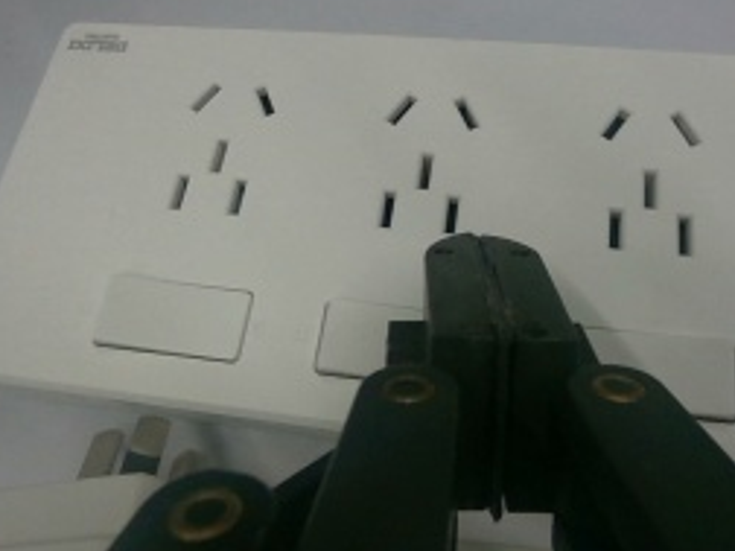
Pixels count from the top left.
**With the spot at pixel (558, 523) as zero, what's the depth of the spot at pixel (214, 298)?**
Approx. 0.048 meters

**How far would I have to move to get from the white plug at (36, 520) to the white power strip at (535, 176) in a straight line?**
Approx. 0.104 meters

**How much is the distance from the spot at pixel (713, 325) to the spot at pixel (214, 298)?**
Approx. 0.091 meters

**Let me know the depth of the white power strip at (535, 176).**
Approx. 0.121 meters

